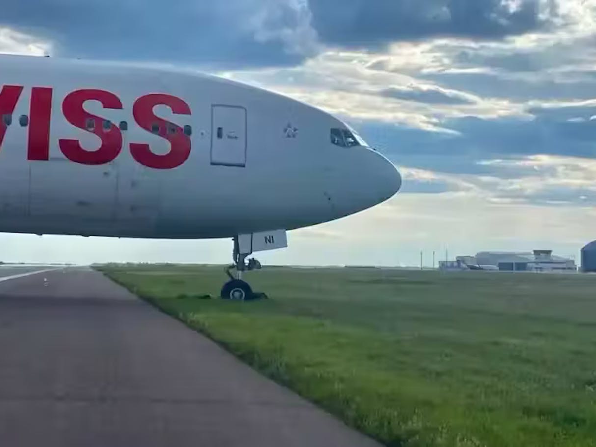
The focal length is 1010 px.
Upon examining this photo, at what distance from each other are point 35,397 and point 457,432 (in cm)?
408

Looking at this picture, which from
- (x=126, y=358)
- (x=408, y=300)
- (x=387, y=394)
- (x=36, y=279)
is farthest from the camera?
(x=36, y=279)

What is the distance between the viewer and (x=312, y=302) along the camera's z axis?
2991 cm

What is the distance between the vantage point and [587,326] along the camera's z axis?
74.3ft

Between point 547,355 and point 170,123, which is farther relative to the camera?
point 170,123

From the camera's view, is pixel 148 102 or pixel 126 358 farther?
pixel 148 102

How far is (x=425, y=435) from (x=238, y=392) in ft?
9.51

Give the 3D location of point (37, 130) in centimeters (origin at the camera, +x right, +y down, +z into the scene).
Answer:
(-654, -235, 2512)

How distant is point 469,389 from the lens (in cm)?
1155

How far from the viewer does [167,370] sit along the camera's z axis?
40.6 ft

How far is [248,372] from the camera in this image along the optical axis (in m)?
12.6

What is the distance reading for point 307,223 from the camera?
28996 mm

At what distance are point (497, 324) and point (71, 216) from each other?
37.4ft

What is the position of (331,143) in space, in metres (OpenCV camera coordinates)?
(0.95, -2.27, 28.82)

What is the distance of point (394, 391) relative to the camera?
11074 millimetres

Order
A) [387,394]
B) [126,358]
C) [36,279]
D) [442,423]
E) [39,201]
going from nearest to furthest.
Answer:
[442,423]
[387,394]
[126,358]
[39,201]
[36,279]

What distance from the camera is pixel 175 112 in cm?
2662

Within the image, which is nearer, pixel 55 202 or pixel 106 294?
pixel 55 202

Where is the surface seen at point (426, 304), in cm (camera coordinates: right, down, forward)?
(383, 243, 3031)

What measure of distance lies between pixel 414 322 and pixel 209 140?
8246 millimetres

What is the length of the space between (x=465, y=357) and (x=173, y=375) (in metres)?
4.94

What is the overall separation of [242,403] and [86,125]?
54.7 feet

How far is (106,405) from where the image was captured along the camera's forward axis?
9.48 metres
